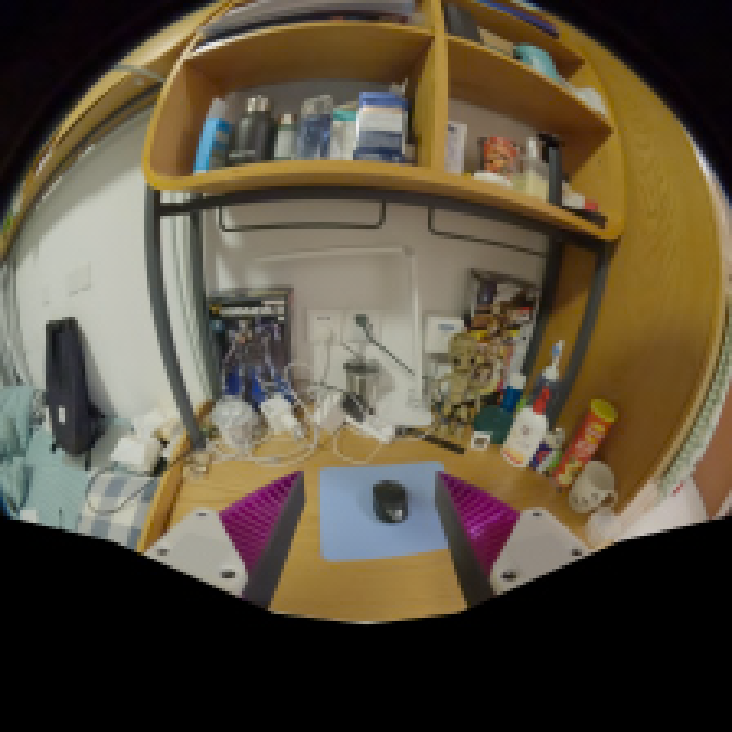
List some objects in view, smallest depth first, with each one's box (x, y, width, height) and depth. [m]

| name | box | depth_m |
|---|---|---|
| red chip canister | [552, 399, 66, 91] | 0.402 |
| blue mouse pad | [320, 461, 128, 101] | 0.439 |
| black computer mouse | [373, 480, 35, 43] | 0.454 |
| white spray bottle | [500, 386, 49, 81] | 0.525 |
| white power strip | [346, 415, 49, 29] | 0.641 |
| blue bottle | [500, 373, 26, 42] | 0.681 |
| white desk lamp | [255, 245, 176, 183] | 0.714 |

